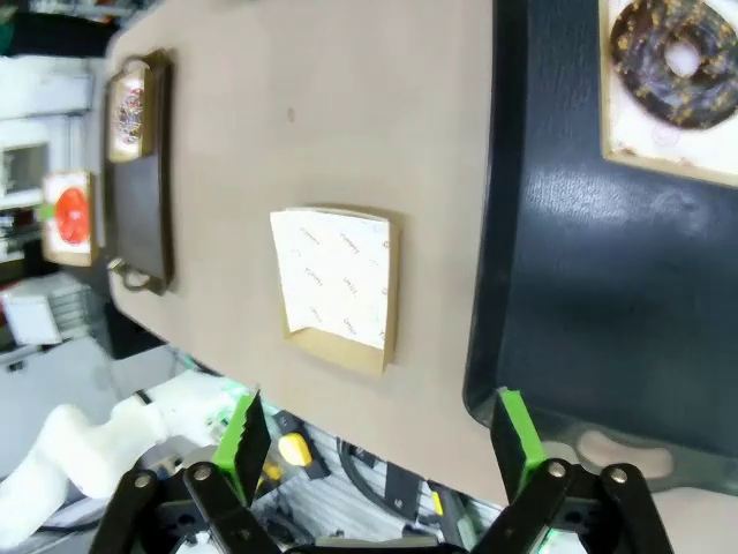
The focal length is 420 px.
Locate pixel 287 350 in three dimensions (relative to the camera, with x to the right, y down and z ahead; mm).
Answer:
(-98, 76, 485)

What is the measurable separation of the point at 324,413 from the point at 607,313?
331mm

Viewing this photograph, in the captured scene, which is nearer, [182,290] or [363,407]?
[363,407]

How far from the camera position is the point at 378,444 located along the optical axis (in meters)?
0.435

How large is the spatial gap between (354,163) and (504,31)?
0.180m

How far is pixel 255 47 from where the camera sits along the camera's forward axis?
0.416 m

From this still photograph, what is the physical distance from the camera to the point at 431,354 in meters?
0.370

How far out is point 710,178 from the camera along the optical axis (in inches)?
7.23

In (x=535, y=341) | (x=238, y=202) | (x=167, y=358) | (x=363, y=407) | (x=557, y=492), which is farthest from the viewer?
(x=167, y=358)

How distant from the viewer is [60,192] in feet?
1.656

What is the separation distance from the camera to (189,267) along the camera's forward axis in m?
0.581

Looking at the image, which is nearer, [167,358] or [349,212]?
[349,212]

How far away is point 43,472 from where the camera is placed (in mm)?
477

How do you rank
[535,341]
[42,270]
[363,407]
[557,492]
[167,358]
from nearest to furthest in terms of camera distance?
[557,492]
[535,341]
[363,407]
[42,270]
[167,358]

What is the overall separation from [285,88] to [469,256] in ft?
0.857

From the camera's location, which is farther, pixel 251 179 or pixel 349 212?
pixel 251 179

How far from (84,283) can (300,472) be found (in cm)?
126.4

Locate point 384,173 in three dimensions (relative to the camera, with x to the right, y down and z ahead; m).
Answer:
(0.012, -0.098, 0.357)

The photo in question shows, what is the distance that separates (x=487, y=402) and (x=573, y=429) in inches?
3.00

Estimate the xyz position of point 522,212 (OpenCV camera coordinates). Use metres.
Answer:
(0.111, -0.053, 0.288)

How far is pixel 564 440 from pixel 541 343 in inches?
3.21

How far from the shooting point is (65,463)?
545 millimetres

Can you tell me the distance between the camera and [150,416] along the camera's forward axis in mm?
727
